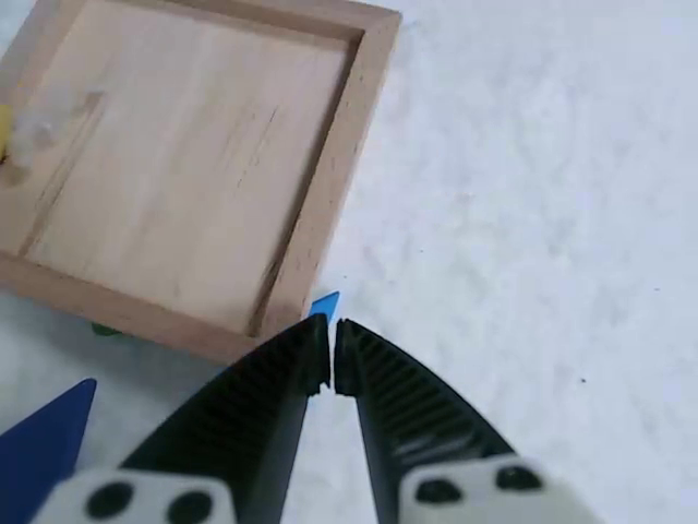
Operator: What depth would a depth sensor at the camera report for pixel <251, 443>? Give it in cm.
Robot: 8.6 centimeters
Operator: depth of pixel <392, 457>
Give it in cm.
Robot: 8.4 centimeters
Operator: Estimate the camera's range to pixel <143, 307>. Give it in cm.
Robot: 14.7 centimeters
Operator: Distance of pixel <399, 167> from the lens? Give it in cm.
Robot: 17.9 centimeters
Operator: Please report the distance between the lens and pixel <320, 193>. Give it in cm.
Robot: 16.4 centimeters
